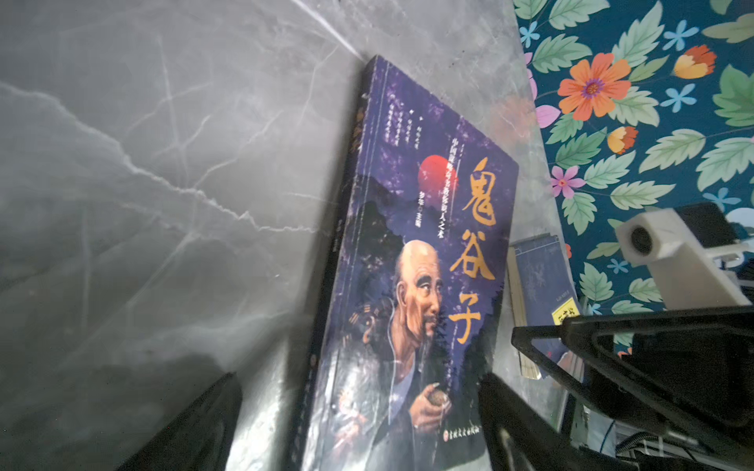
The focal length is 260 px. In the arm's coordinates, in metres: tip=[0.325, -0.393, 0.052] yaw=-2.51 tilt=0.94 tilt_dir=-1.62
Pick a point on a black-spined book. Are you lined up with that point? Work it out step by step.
Black-spined book: at (407, 318)
Going straight down, the gripper lands at: (322, 376)
Offset right in the image ≈ 0.052 m
Offset up in the image ≈ 0.020 m
Image right, in the arm's axes = (cos(yaw), sin(yaw)) = (cos(-2.51), sin(-2.51)) = (-0.807, -0.590)
Image up, in the arm's axes = (-sin(yaw), cos(yaw)) = (0.590, -0.807)
Move = offset right × image right + offset up × image up = 0.052 × (-0.807, -0.590) + 0.020 × (0.590, -0.807) = (-0.030, -0.047) m
Target = tip + move = (0.325, -0.393) + (-0.030, -0.047) = (0.295, -0.440) m
Length of the move = √((-0.030)² + (-0.047)²) = 0.056 m
Lined up (within 0.02 m)? 0.056 ≥ 0.02, so no
